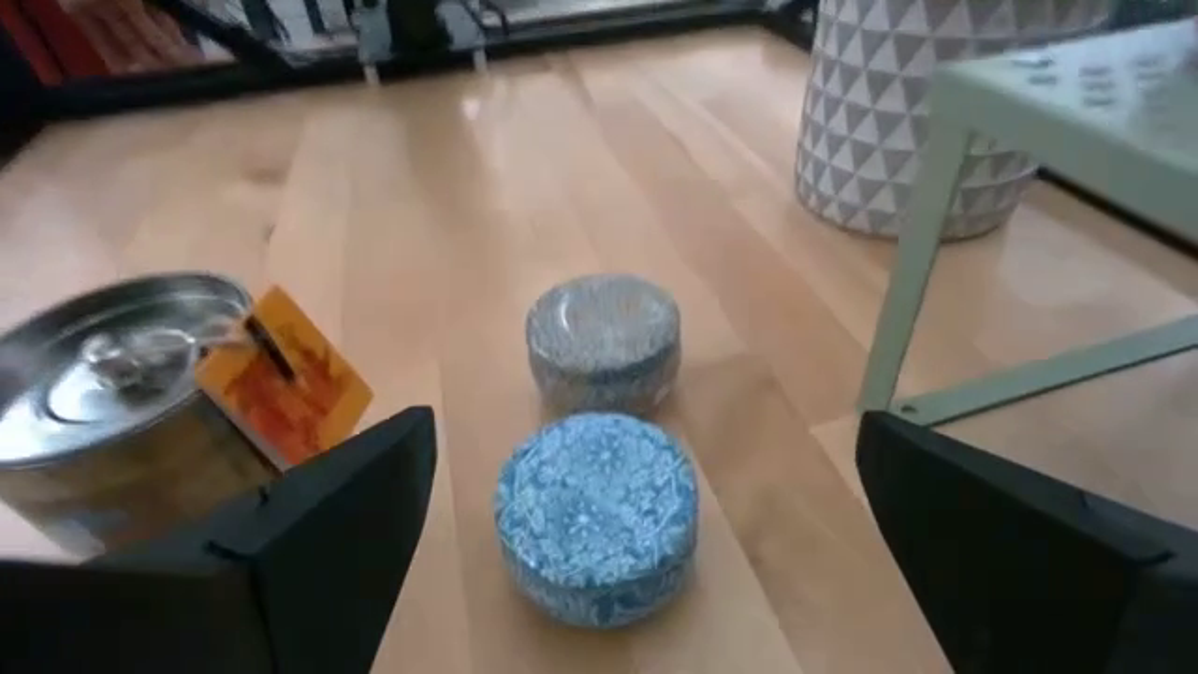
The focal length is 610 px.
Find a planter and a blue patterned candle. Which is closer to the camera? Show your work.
Planter: pixel (884, 38), depth ≈ 28.3 cm
Blue patterned candle: pixel (596, 497), depth ≈ 18.7 cm
Depths: 18.7 < 28.3
Closer: blue patterned candle
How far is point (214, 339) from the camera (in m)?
0.158
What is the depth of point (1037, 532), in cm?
6.9
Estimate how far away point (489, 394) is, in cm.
27.1
